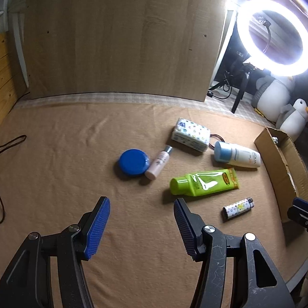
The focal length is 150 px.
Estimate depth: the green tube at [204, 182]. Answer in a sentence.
It's about 9.8 in away.

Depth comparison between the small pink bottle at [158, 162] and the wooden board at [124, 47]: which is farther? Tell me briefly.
the wooden board

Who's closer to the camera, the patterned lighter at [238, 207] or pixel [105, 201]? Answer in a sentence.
That's pixel [105, 201].

